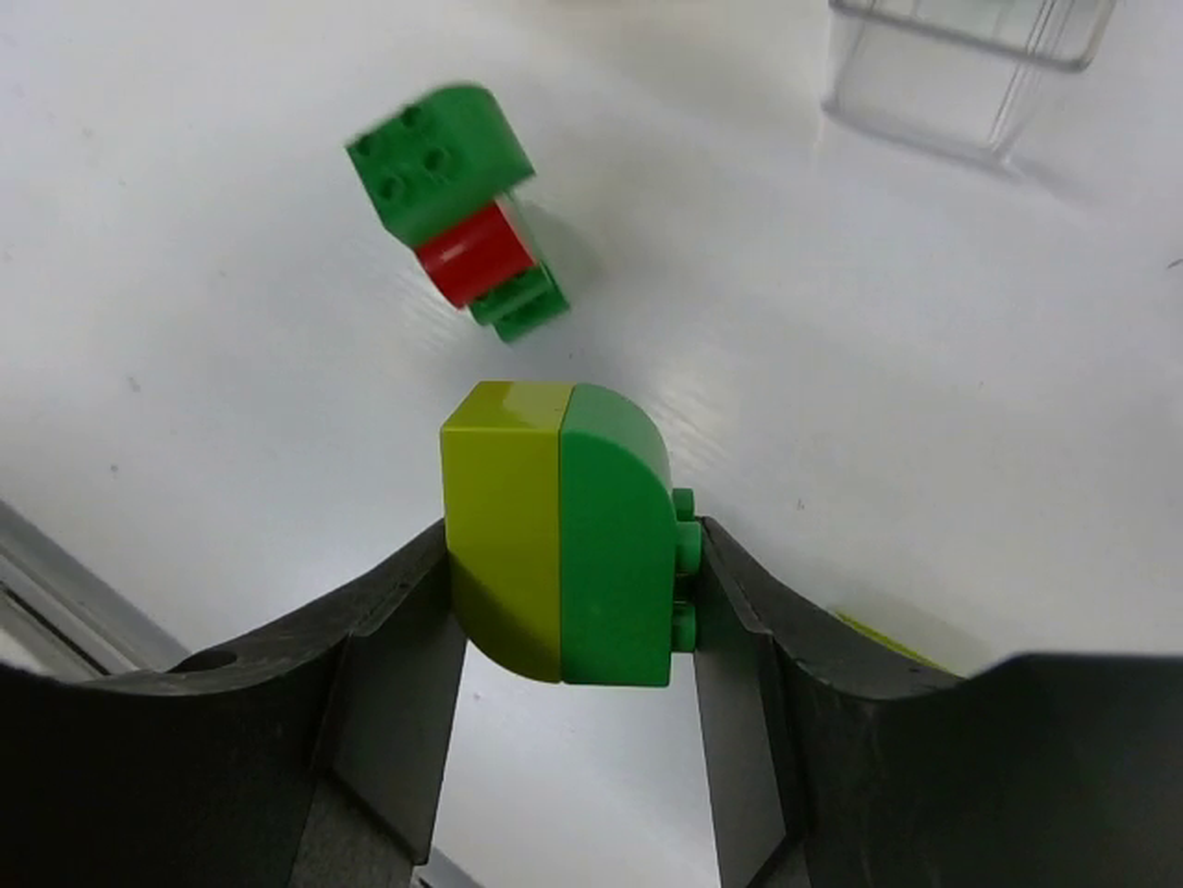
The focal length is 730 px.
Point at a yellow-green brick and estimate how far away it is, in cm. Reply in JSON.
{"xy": [500, 443], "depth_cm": 11.4}
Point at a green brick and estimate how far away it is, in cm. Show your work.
Pixel: (446, 156)
Endpoints: (372, 199), (507, 121)
Span in pixels = sqrt((507 - 372)^2 + (199 - 121)^2) = 156 px
True span: about 4.9 cm
Depth = focal length * true span / span in pixels = 730 * 4.9 / 156 = 22.9 cm
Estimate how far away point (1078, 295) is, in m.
0.27
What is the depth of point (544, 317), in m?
0.30
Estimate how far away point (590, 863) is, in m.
0.28
